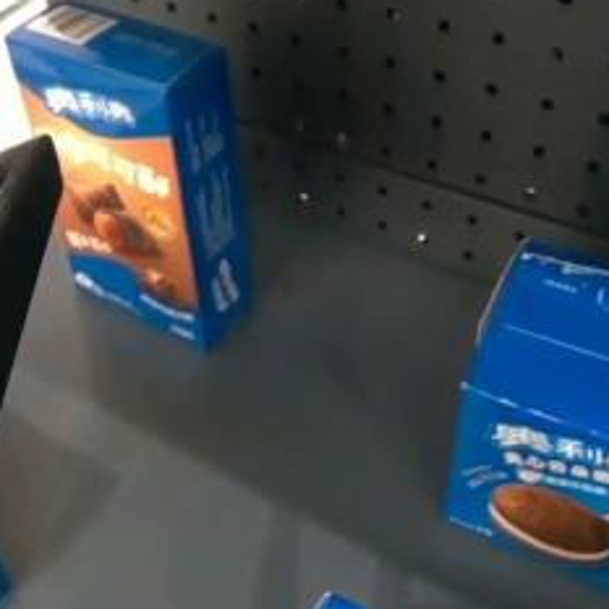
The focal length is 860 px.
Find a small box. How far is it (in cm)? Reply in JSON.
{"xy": [129, 179], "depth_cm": 35.6}
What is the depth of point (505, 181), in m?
0.41
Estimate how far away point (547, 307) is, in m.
0.31
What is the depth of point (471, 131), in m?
0.40
